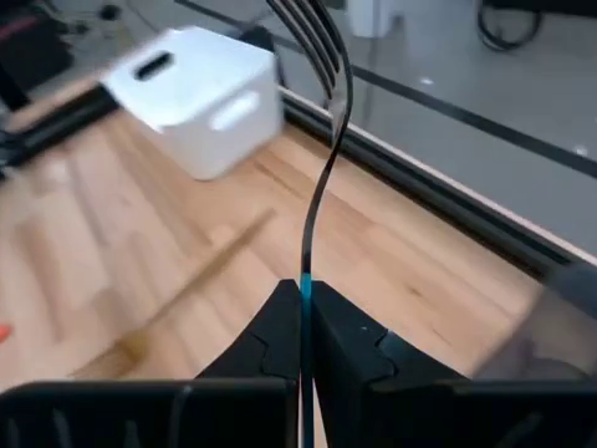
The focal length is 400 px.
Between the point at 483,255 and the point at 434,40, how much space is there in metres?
2.076

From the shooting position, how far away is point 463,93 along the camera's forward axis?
5.744 feet

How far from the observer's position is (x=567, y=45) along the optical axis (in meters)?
1.799

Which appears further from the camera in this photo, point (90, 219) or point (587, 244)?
point (587, 244)

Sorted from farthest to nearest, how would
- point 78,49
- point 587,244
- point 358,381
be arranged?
point 78,49 > point 587,244 > point 358,381

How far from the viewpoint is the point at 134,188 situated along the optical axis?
0.448 m

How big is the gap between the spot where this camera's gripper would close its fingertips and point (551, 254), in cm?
23.5

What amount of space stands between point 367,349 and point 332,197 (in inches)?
12.23

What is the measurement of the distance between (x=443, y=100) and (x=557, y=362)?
1696 mm

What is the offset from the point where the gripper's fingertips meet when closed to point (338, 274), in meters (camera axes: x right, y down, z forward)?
(0.028, 0.020, 0.211)

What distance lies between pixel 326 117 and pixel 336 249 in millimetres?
163

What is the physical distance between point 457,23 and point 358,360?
8.023 feet

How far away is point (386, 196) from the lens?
363mm

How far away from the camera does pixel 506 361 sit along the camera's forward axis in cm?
25.4

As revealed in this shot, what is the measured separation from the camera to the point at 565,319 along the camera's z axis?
259mm

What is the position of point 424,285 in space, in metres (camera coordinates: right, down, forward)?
(0.091, 0.045, 0.299)

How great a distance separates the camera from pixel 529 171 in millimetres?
1414

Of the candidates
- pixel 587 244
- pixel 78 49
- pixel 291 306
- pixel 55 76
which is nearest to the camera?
pixel 291 306

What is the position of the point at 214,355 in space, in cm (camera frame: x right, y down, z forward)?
(-6.3, 9.8, 29.6)

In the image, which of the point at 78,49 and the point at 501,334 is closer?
the point at 501,334

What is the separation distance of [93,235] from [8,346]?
128mm

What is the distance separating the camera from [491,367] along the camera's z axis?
0.831 feet

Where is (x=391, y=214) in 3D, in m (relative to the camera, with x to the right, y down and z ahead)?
(0.078, -0.008, 0.349)

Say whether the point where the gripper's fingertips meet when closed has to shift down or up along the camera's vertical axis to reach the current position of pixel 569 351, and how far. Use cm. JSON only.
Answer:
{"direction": "down", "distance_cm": 5.6}

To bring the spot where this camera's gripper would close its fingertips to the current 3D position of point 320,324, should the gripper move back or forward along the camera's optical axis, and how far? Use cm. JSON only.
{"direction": "back", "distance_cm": 2.2}

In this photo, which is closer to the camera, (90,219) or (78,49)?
(90,219)

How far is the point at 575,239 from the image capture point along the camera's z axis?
1.216 metres
